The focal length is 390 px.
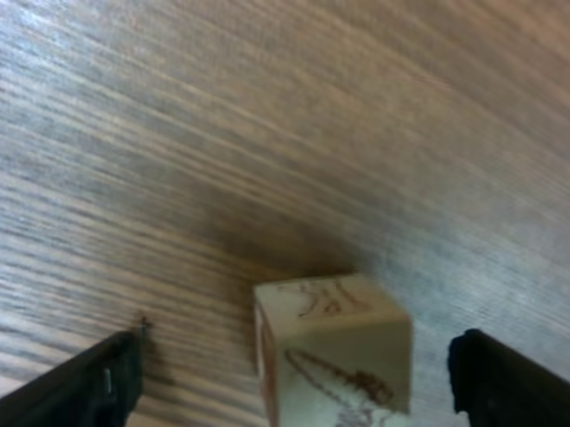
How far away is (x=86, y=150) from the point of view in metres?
0.090

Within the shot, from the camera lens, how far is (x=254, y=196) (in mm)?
100

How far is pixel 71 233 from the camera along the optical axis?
3.64 inches

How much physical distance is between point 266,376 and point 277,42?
8.1 cm

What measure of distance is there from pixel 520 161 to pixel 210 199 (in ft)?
0.309

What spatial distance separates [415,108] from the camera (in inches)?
4.17

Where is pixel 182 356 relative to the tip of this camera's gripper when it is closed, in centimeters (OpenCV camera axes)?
(-3.0, 0.4, 0.8)

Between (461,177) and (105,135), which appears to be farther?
(461,177)

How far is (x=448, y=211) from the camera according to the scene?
0.371ft

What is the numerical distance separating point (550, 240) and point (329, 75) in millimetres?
91

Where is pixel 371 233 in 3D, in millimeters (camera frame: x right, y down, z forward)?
(24, 6, 109)

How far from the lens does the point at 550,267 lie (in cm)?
12.5

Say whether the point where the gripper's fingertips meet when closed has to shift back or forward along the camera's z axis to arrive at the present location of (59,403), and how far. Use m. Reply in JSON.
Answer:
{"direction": "back", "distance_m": 0.028}

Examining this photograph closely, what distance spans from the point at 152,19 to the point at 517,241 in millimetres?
122

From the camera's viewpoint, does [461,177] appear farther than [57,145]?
Yes

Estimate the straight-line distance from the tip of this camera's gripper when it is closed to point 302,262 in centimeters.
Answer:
2.3

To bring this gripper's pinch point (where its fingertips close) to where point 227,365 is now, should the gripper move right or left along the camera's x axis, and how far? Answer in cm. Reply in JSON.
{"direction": "left", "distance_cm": 1.8}

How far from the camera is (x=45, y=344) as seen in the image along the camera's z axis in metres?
0.095

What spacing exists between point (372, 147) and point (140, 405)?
9.3 cm

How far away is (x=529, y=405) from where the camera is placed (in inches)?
2.49

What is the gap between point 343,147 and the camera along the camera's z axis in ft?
0.339

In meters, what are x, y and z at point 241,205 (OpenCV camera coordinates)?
(-0.011, -0.002, 0.100)

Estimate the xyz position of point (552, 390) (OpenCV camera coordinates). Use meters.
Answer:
(0.044, 0.029, 0.061)

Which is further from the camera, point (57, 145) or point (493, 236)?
point (493, 236)

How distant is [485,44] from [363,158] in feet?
0.160
